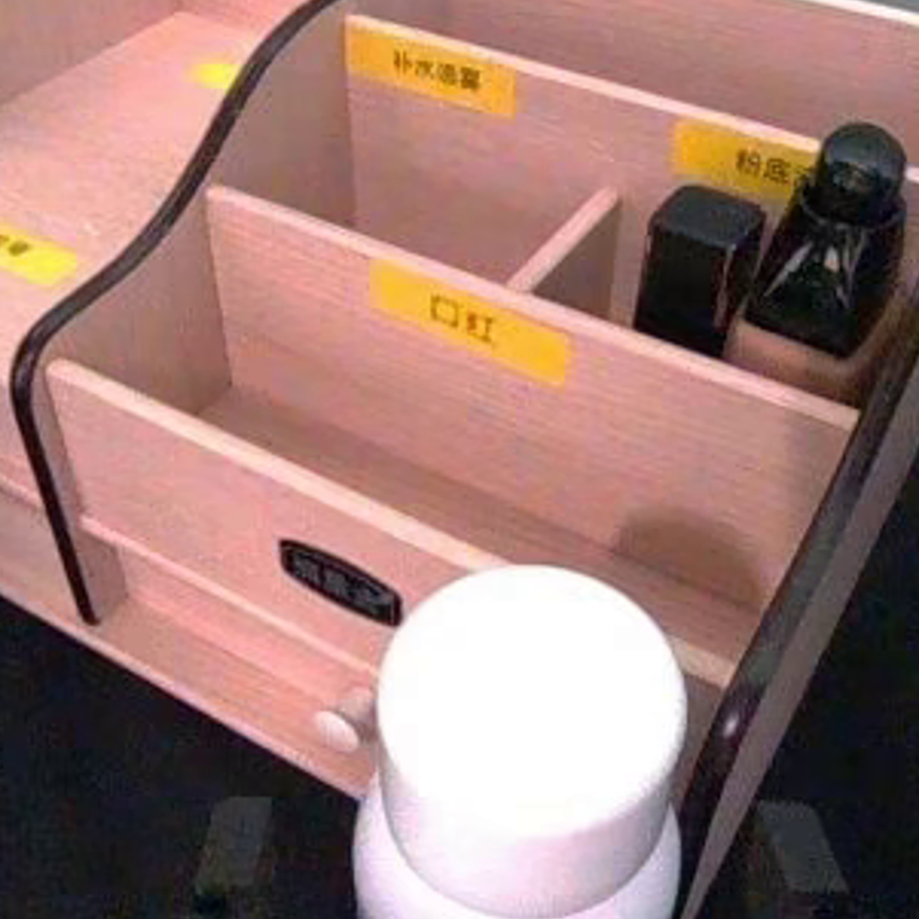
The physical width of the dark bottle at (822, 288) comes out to 2.3 centimetres.
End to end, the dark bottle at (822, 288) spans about 4.1 centimetres.
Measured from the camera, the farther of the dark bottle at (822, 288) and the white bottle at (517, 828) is the dark bottle.
